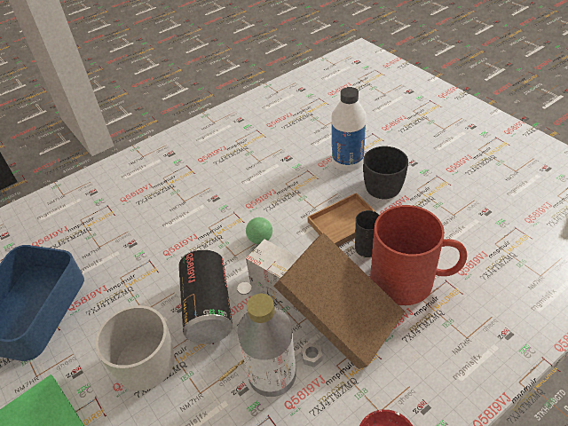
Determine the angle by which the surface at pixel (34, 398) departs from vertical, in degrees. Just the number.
90

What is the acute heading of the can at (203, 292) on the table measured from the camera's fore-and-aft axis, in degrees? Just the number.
7

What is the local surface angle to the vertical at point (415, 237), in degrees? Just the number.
0

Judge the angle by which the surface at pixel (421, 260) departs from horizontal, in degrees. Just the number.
90

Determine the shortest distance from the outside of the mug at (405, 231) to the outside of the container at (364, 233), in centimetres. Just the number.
1.2

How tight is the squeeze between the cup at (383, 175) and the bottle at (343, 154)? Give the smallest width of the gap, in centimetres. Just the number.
2.7

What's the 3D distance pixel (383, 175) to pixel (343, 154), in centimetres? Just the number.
10.3

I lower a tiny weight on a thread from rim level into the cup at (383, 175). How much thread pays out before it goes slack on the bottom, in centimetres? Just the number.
5.5

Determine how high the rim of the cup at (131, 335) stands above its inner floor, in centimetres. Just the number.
6.5

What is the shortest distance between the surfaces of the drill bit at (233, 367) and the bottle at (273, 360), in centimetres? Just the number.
0.6

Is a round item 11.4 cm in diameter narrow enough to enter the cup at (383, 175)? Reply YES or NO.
NO.

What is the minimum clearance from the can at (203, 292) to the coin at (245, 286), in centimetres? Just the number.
2.2

